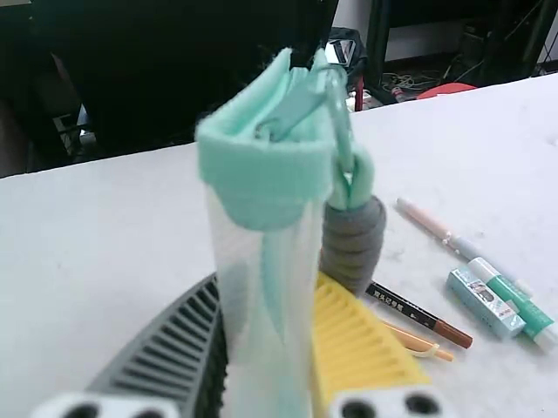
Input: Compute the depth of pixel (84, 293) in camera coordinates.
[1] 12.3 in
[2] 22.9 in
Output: 1
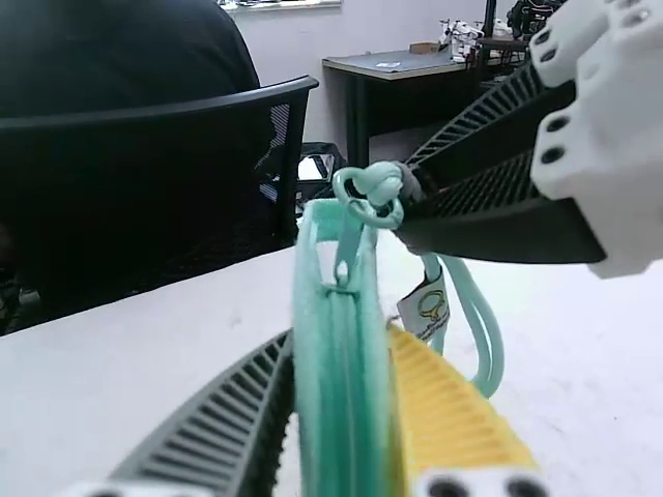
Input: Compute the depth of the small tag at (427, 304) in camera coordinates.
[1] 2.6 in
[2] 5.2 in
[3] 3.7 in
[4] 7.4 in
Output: 4
